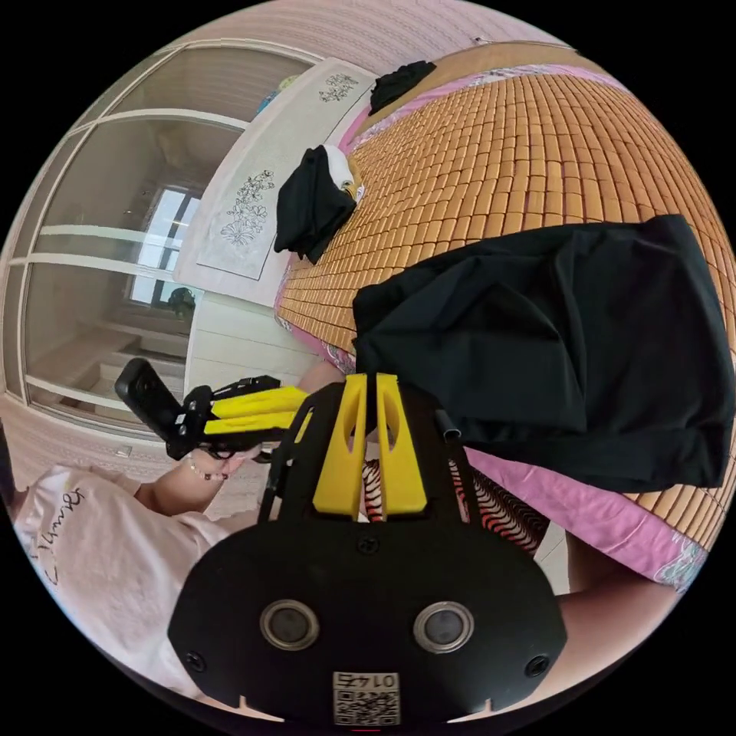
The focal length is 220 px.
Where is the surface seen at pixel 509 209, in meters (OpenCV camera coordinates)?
(0.171, -0.202, 0.182)

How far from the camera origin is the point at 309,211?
0.465m

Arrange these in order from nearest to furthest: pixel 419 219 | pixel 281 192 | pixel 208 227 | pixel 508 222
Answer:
pixel 508 222
pixel 419 219
pixel 281 192
pixel 208 227

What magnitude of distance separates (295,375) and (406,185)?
124.8 cm

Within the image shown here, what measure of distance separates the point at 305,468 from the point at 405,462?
0.034 m

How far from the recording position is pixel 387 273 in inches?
13.60

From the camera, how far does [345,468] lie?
6.9 cm

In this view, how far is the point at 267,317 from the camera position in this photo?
110.6 centimetres

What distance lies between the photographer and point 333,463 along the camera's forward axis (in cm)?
7.0

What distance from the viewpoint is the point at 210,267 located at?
777 millimetres

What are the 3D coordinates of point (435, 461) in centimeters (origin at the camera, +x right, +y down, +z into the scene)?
(2.3, 3.0, 7.1)

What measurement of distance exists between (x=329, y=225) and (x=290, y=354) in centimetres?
92.2

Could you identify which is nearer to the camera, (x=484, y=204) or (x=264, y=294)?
(x=484, y=204)

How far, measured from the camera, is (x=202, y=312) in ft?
2.921

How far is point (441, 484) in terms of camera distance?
0.063m

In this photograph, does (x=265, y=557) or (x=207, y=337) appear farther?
(x=207, y=337)

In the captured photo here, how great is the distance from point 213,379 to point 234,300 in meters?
0.478

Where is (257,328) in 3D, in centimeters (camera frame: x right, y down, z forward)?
(-62.9, -26.4, 110.7)

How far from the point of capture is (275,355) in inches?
48.60

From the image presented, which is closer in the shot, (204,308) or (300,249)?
(300,249)

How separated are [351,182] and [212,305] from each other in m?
0.905

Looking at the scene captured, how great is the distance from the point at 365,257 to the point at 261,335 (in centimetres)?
95.0

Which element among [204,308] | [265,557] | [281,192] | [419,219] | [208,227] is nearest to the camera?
[265,557]
